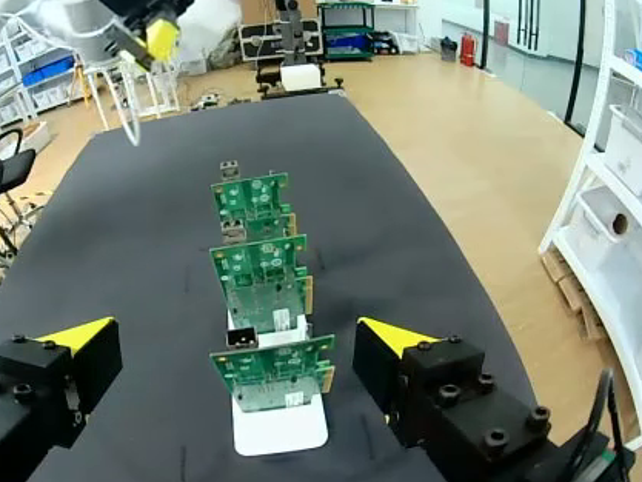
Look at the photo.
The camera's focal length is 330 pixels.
Q: how far apart the boards at pixel <270, 287> and the point at <17, 91>
A: roughly 4.79 m
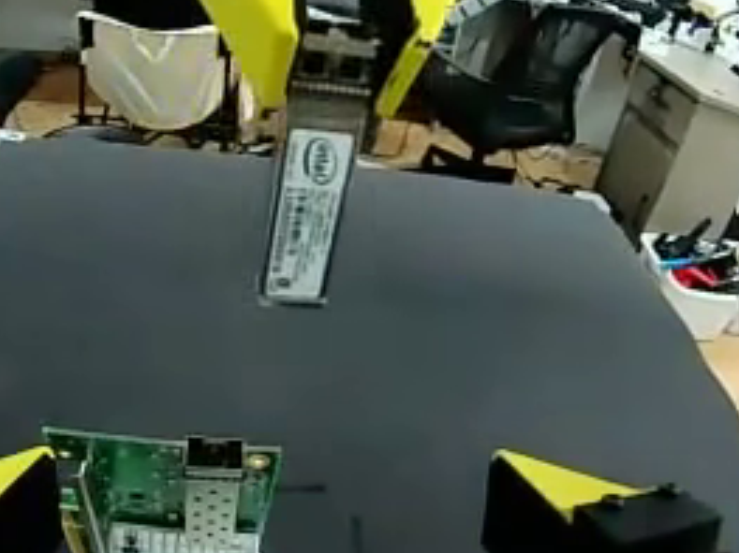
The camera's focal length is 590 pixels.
Q: how far apart the optical module at pixel <304, 206> and the point at <313, 495>
A: roughly 0.24 m
